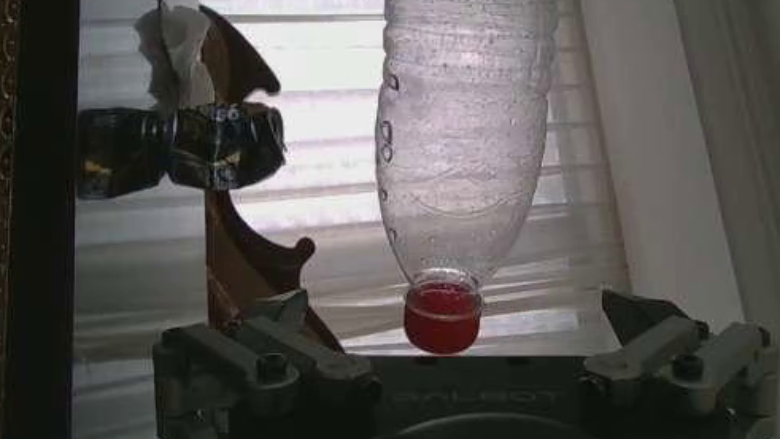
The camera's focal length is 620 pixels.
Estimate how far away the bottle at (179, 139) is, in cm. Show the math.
Real size ~ 6.3 cm
Endpoints: (178, 110), (181, 183)
Size in the image = sqrt((181 - 178)**2 + (183 - 110)**2) = 73 px
Distance from the camera = focal length * real size / size in the image = 620 * 6.3 / 73 = 53.5 cm
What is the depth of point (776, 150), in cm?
193.8
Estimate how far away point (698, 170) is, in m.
2.067
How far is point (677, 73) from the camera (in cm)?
213.5
